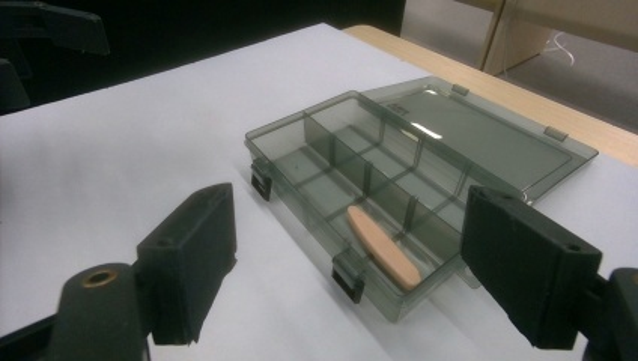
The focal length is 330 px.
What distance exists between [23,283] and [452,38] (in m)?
2.594

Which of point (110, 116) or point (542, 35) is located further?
point (542, 35)

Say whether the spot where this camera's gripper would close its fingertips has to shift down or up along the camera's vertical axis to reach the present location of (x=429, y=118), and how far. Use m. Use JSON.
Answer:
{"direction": "up", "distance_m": 0.076}

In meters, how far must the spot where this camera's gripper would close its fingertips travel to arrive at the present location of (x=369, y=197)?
0.178

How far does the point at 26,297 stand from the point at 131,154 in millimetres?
159

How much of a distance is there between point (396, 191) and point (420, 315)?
0.087 m

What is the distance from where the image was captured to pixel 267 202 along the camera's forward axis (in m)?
0.291

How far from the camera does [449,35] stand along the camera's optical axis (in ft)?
7.673

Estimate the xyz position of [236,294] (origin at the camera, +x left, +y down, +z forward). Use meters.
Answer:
(0.057, 0.080, 0.231)

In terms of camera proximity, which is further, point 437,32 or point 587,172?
point 437,32

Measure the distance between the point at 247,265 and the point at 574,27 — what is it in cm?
162.2

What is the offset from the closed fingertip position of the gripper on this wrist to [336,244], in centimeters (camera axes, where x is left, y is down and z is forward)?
(-0.3, 3.6, 10.7)

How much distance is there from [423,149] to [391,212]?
0.073 metres

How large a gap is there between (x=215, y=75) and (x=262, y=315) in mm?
360

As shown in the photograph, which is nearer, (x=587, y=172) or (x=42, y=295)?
(x=42, y=295)

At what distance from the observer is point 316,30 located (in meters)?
0.572

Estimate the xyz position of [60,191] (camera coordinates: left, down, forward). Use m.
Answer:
(0.246, 0.011, 0.310)

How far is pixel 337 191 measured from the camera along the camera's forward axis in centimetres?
29.6

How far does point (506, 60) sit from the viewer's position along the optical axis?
1747mm

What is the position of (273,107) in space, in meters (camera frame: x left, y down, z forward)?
(0.056, -0.089, 0.402)

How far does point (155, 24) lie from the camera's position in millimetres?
655

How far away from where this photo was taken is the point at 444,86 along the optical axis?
0.408 metres

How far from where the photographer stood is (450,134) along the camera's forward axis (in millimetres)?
343

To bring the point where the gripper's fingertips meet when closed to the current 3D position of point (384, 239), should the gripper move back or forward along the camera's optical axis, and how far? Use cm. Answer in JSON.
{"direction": "forward", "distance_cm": 13.5}

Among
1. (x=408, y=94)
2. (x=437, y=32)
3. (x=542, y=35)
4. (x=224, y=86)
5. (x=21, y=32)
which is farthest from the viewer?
(x=437, y=32)

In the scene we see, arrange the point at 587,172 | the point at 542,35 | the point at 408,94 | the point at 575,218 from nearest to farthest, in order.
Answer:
the point at 575,218 < the point at 587,172 < the point at 408,94 < the point at 542,35

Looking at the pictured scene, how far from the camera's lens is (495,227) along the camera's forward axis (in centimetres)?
8.3
